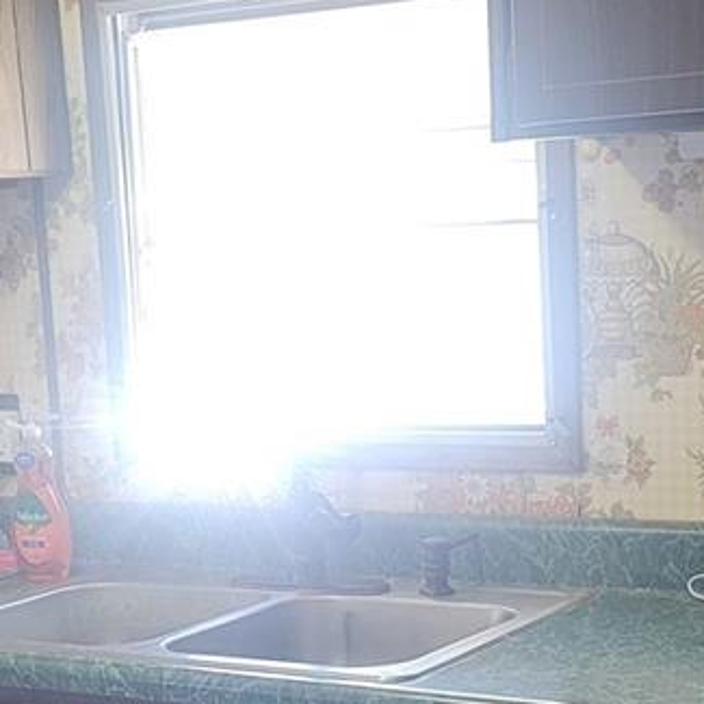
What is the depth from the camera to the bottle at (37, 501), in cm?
309.1
